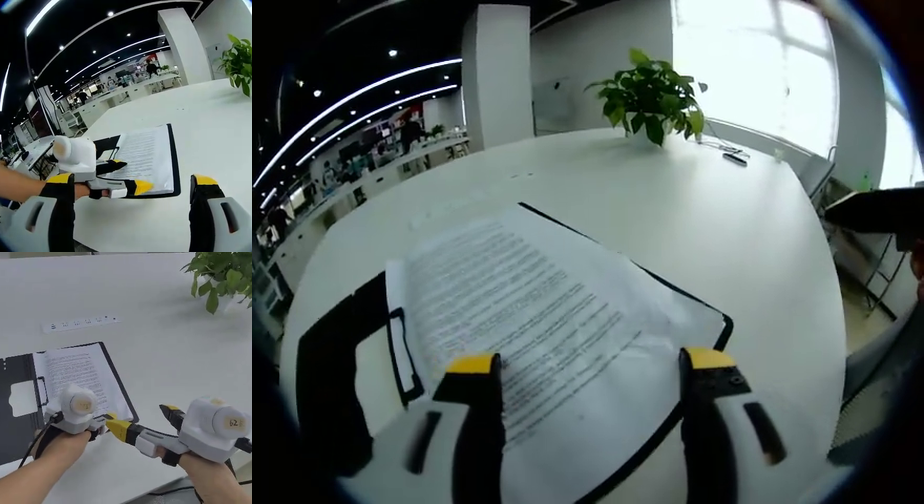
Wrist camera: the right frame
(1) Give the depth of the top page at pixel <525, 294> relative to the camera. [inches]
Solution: Somewhere near 7 in.
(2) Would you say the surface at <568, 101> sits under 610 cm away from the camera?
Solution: Yes
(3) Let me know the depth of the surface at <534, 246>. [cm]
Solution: I'd say 22 cm.
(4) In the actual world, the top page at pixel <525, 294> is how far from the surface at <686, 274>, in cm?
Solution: They're about 14 cm apart.
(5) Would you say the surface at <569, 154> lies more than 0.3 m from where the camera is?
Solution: Yes
